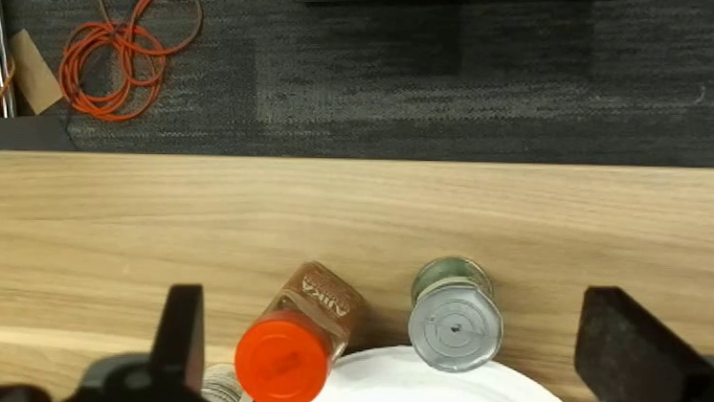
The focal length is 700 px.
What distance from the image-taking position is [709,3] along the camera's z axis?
4.455 ft

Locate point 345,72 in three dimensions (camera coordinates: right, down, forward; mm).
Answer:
(-28, -264, 1453)

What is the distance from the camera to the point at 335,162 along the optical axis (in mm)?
411

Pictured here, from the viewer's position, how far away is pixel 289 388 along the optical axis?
318 mm

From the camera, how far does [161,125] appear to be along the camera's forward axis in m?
1.517

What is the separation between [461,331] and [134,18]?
1.346 metres

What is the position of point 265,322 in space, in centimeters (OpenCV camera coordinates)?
(-4.2, 5.5, 31.7)

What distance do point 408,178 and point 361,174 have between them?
27 millimetres

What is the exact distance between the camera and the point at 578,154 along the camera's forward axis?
141.8cm

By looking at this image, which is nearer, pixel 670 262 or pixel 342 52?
pixel 670 262

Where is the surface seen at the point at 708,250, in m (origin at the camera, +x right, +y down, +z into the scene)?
(0.181, 0.026, 0.395)

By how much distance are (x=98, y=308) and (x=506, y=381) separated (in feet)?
0.833

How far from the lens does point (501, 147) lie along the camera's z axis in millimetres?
1434

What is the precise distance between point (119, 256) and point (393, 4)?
1099 millimetres

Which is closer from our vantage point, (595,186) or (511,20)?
(595,186)

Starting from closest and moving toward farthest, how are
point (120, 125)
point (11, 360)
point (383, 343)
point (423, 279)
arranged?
1. point (423, 279)
2. point (383, 343)
3. point (11, 360)
4. point (120, 125)

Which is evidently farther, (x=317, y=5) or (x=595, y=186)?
(x=317, y=5)

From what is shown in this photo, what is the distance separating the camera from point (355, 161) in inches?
16.14

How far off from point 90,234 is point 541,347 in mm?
281

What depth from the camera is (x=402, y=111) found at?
1448mm

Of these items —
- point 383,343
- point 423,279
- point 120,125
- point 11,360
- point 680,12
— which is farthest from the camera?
point 120,125

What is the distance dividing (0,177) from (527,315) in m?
0.339

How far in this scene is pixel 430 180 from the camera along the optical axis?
0.406 m
